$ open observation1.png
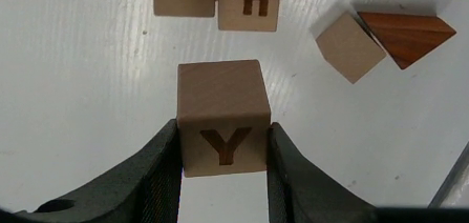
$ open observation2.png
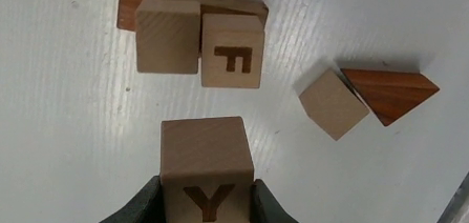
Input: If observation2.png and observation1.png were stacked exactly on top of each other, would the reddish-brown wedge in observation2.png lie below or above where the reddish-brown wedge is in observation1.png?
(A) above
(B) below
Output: (B) below
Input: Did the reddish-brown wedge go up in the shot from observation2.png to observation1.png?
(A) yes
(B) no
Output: (A) yes
